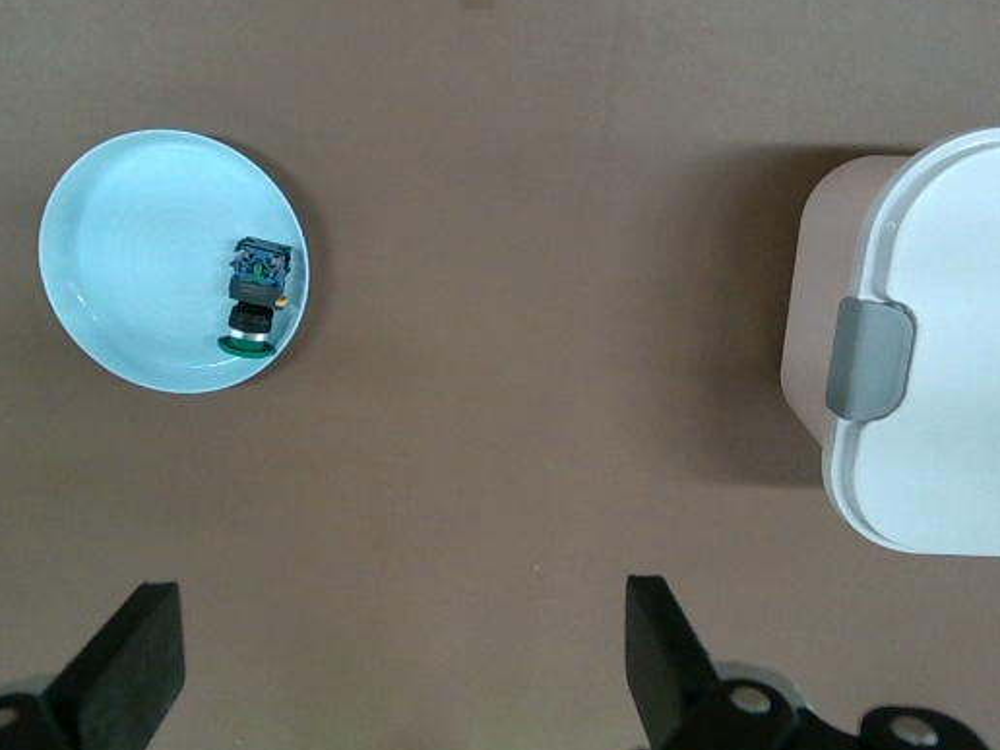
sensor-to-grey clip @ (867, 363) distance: 15 in.
